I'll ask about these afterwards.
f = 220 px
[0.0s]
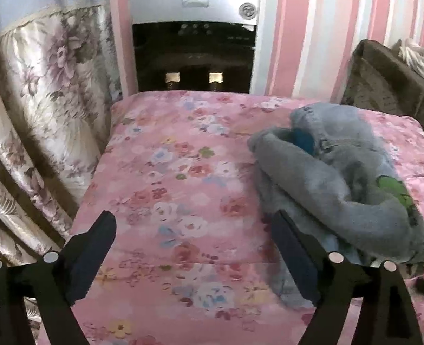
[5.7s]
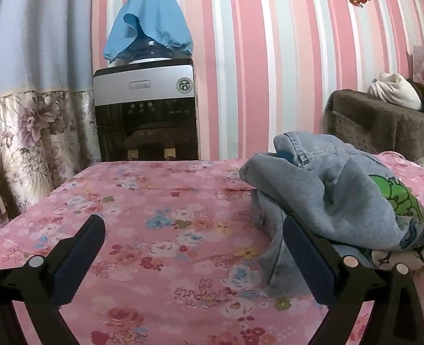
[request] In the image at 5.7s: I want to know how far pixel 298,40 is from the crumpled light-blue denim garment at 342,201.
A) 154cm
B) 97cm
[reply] B
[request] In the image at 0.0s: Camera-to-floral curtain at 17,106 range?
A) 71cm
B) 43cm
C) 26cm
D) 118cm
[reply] C
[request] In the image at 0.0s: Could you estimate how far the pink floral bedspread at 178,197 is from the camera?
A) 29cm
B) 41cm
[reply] A
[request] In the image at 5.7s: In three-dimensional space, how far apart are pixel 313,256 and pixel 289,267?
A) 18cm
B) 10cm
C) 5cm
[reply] B
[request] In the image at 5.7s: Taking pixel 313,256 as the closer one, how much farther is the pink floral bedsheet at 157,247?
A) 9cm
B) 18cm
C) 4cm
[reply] B
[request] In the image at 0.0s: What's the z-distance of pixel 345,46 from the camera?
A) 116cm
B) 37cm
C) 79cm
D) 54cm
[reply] C
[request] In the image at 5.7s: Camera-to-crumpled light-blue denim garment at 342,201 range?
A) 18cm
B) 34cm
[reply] A
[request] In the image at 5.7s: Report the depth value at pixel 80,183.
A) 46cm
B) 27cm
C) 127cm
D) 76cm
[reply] A
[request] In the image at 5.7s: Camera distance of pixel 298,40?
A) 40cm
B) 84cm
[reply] B
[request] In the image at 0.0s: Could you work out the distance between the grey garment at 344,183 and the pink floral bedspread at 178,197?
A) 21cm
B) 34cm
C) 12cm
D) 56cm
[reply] A
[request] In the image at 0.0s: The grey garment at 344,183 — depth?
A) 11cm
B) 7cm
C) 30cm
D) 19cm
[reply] D
